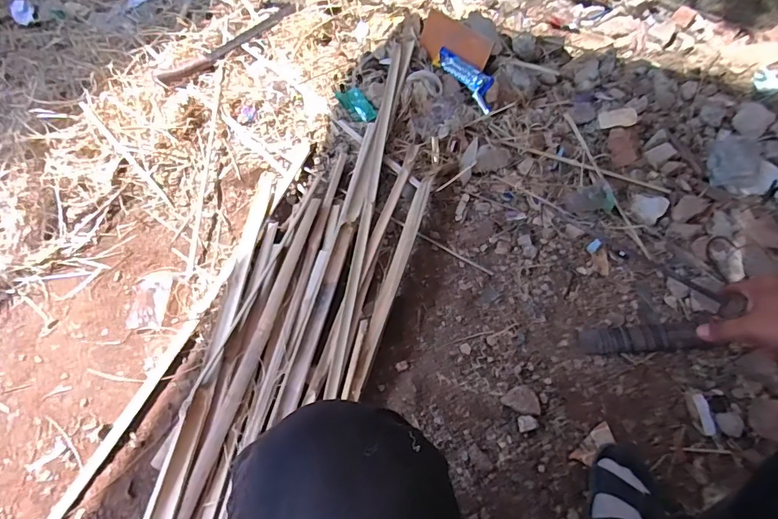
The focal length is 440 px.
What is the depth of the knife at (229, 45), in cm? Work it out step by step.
Opposite edges: (161, 82), (295, 11)
True size across the view ~ 37.9 cm
Size in pixels = sqrt((295 - 161)**2 + (82 - 11)**2) = 152 px
Distance from the camera = focal length * true size / size in pixels = 440 * 37.9 / 152 = 109.7 cm
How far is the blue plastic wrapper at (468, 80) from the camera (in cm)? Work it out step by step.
Opposite edges: (439, 52), (491, 109)
True size across the view ~ 18.0 cm
Size in pixels = sqrt((491 - 439)**2 + (109 - 52)**2) = 77 px
Distance from the camera = focal length * true size / size in pixels = 440 * 18.0 / 77 = 102.9 cm
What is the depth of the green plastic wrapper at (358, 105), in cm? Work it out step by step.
Opposite edges: (344, 90), (372, 122)
True size across the view ~ 9.9 cm
Size in pixels = sqrt((372 - 344)**2 + (122 - 90)**2) = 43 px
Distance from the camera = focal length * true size / size in pixels = 440 * 9.9 / 43 = 101.3 cm
